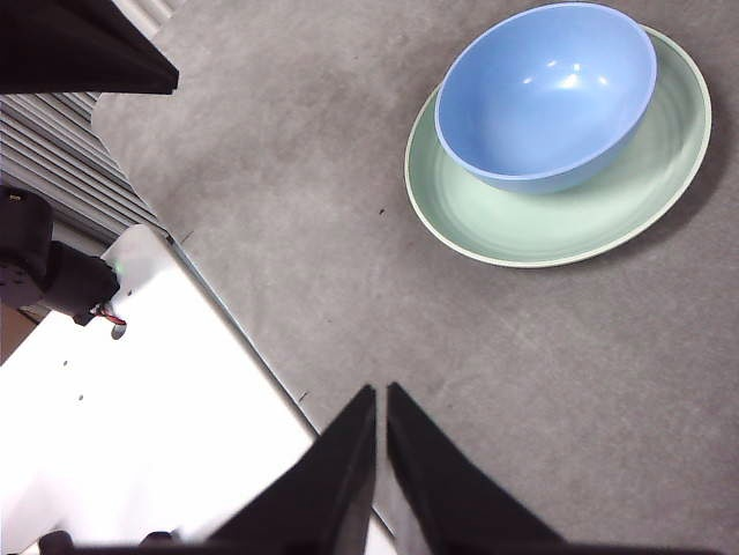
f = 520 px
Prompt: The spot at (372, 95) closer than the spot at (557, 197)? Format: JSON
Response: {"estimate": false}

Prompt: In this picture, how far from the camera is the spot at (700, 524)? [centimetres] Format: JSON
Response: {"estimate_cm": 26.0}

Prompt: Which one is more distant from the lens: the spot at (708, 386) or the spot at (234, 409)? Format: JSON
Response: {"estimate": "spot at (234, 409)"}

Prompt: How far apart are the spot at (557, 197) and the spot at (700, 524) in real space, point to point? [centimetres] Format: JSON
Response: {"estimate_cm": 20.6}

